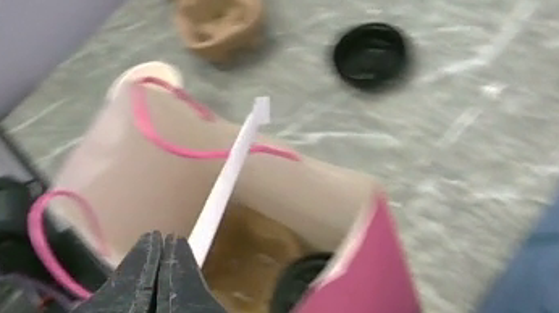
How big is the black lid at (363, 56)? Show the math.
True size ≈ 8.4 cm
Endpoints: (332, 56), (407, 56)
Size in the image = 407 - 332 = 75 px
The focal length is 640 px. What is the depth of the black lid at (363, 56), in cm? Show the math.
Depth = focal length * true size / size in the image = 640 * 8.4 / 75 = 71.7 cm
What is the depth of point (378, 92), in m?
0.710
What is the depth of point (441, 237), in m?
0.609
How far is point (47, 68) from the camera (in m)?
0.975
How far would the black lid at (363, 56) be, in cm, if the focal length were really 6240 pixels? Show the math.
Depth = focal length * true size / size in the image = 6240 * 8.4 / 75 = 698.9 cm
